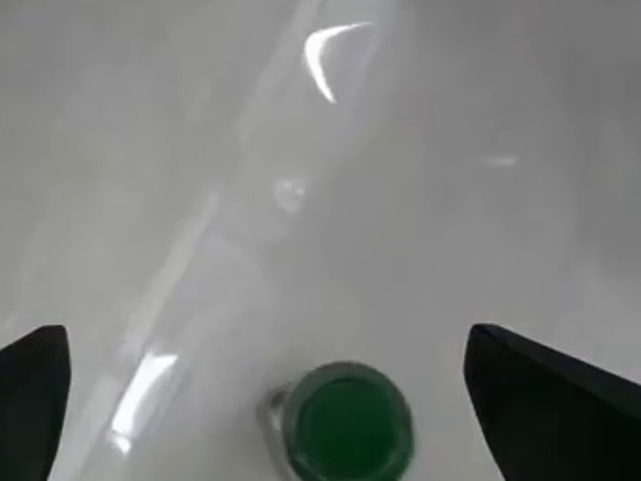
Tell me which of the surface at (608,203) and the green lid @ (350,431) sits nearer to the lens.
The green lid @ (350,431)
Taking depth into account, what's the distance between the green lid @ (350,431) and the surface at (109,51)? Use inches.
Approx. 10.5 inches
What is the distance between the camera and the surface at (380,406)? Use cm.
Approx. 20.2 centimeters
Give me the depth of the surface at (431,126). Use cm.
Approx. 36.4 centimeters
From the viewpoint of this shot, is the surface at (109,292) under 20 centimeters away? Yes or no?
No
